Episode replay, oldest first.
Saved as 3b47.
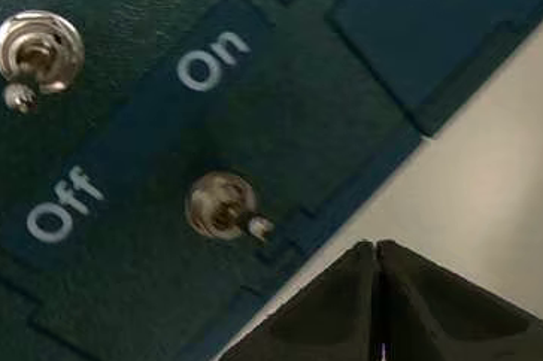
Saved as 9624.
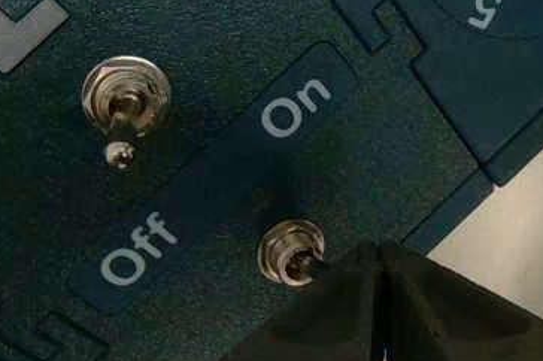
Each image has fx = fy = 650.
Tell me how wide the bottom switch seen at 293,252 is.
0.6 in
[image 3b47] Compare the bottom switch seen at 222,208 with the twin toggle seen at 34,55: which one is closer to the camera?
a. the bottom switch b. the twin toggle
b
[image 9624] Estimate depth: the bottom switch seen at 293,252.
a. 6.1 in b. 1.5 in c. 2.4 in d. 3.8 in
a
